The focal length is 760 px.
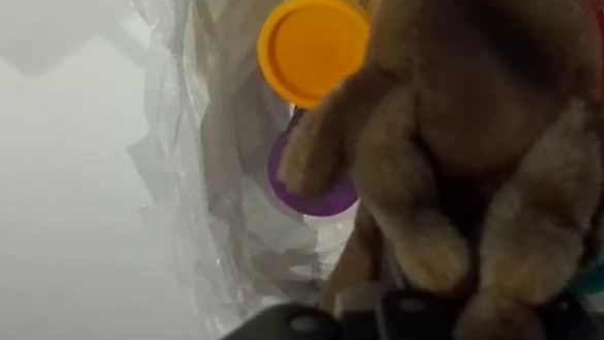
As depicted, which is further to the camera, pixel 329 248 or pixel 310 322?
pixel 329 248

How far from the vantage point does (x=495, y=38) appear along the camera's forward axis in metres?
0.133

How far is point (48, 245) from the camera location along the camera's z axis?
1.668ft

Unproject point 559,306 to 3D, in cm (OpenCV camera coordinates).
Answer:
(4.3, 2.3, 12.6)

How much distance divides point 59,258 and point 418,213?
427 mm

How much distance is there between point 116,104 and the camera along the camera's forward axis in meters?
0.426

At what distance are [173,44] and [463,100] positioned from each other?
0.193 meters

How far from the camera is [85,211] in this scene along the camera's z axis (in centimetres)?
48.2

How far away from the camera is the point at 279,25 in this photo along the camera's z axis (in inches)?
12.28

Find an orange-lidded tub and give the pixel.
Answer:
(313,48)

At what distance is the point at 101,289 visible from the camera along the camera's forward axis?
0.520 meters

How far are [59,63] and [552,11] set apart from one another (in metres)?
0.339

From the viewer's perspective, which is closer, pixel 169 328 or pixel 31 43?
pixel 31 43

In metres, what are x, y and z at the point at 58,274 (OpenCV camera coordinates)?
(-0.167, 0.072, 0.522)

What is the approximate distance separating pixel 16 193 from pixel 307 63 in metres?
0.257

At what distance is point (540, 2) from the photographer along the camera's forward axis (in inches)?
5.23

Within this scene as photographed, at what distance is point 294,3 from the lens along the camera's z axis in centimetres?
30.5

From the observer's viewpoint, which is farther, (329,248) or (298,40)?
(329,248)
